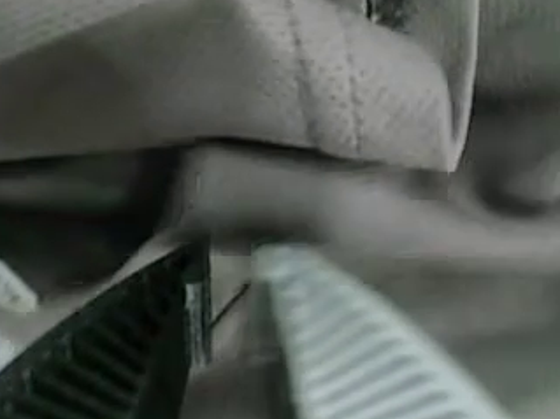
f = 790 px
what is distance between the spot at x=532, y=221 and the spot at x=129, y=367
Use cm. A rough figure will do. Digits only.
7

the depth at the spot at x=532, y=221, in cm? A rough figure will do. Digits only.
14

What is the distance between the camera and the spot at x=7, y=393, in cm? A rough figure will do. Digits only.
9

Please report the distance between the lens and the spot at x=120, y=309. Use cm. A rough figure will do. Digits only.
11

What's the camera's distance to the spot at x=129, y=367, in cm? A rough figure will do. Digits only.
10

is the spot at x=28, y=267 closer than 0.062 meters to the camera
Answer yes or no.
no

